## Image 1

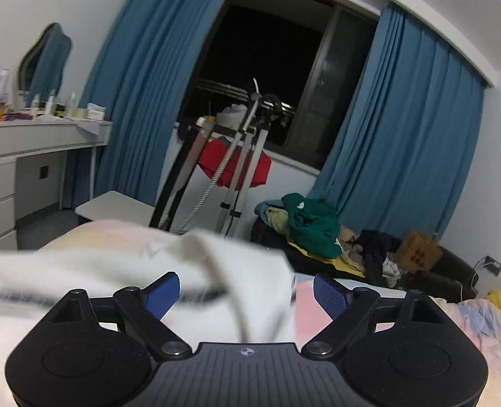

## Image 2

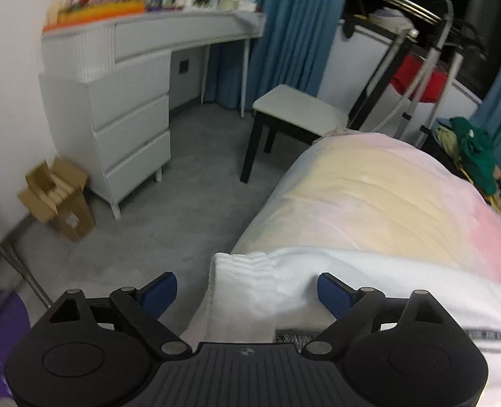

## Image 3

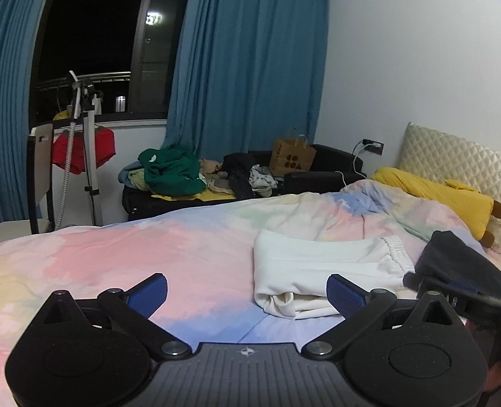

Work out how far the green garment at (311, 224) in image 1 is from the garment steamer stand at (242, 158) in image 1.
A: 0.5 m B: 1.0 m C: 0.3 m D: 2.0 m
A: 0.5 m
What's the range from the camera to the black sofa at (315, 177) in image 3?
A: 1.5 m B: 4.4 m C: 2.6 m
A: 1.5 m
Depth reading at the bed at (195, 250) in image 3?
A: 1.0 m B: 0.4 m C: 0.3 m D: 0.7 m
D: 0.7 m
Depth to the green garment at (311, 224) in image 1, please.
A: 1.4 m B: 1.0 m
A: 1.4 m
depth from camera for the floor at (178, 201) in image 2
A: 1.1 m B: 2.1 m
A: 1.1 m
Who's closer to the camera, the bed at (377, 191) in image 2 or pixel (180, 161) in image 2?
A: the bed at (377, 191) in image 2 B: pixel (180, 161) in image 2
A: the bed at (377, 191) in image 2
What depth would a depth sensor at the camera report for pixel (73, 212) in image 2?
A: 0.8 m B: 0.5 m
A: 0.8 m
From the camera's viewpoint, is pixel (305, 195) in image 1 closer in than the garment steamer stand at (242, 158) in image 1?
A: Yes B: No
B: No
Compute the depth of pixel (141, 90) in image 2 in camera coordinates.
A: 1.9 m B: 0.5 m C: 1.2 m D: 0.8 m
D: 0.8 m
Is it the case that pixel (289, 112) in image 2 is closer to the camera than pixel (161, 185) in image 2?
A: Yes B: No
A: Yes
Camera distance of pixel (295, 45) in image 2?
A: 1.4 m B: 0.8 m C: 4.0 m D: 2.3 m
A: 1.4 m
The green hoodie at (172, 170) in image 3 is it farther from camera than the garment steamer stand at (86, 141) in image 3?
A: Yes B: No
A: Yes
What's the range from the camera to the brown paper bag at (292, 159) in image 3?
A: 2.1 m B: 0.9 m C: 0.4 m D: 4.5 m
A: 2.1 m
